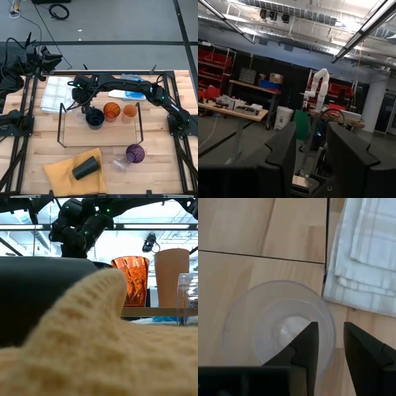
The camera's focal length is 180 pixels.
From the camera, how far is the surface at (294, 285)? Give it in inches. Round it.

Roughly 8 inches

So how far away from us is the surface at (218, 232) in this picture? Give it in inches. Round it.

Roughly 12 inches

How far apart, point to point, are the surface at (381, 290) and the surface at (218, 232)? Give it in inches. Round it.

Roughly 10 inches

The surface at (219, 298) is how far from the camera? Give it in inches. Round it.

Roughly 9 inches

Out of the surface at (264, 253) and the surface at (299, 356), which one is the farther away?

The surface at (264, 253)

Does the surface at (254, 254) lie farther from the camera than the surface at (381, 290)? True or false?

True

